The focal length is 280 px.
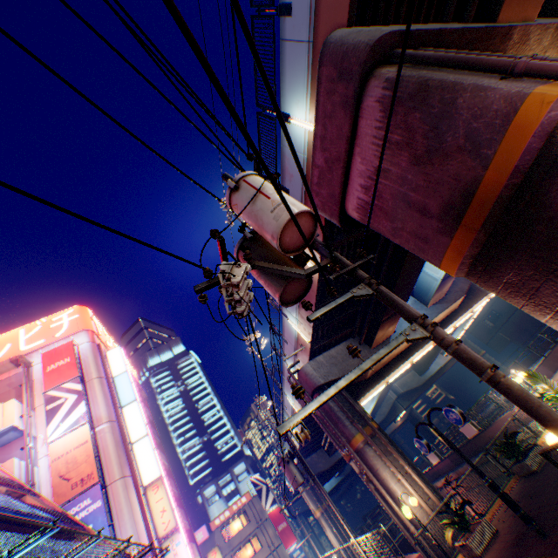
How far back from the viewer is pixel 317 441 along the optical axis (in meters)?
31.0

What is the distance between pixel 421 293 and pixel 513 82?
15959 mm

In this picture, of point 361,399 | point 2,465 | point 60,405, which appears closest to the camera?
point 361,399

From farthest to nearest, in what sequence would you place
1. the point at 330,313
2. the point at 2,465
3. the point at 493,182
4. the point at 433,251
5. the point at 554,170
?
the point at 2,465
the point at 330,313
the point at 433,251
the point at 493,182
the point at 554,170

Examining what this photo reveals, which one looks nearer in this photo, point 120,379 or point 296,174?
point 296,174

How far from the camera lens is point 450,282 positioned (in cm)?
1847

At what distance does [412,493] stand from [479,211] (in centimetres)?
1244

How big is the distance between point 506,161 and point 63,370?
3135 cm

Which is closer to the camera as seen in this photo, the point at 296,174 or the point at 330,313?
the point at 296,174

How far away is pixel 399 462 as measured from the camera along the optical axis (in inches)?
501

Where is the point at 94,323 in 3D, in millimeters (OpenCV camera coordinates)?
(-20148, 4906, 30484)

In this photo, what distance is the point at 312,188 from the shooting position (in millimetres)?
8094

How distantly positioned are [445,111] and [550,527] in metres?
10.1

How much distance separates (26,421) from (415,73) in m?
29.1

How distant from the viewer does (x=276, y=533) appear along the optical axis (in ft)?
119

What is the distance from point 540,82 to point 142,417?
95.3 ft

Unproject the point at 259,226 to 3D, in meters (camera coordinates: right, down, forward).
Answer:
(-0.31, -0.83, 4.40)

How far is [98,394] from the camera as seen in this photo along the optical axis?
77.3 feet

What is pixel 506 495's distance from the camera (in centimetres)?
742

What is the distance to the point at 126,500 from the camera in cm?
1847

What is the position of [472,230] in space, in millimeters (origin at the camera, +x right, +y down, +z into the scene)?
(3471, -866, 4992)

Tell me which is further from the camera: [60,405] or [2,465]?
[60,405]

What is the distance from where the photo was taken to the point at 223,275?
4152mm
